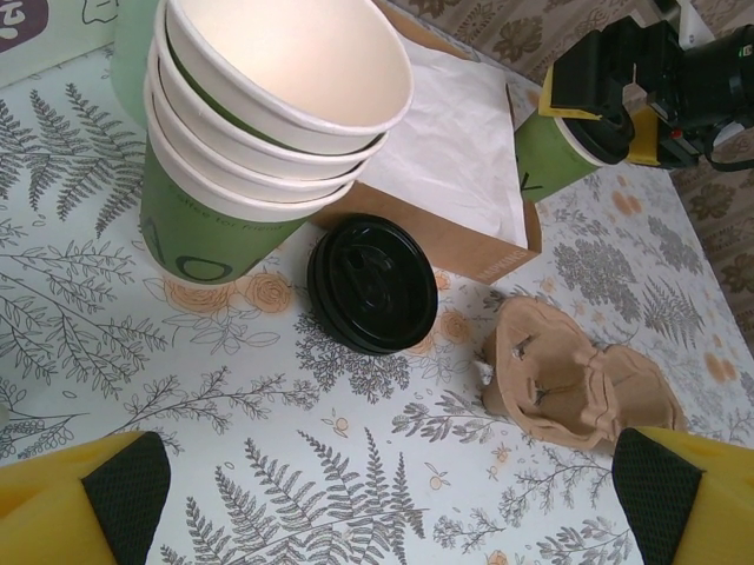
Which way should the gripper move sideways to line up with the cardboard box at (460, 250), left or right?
Right.
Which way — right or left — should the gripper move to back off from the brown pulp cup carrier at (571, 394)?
Left.
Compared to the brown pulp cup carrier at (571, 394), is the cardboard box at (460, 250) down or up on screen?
Up.
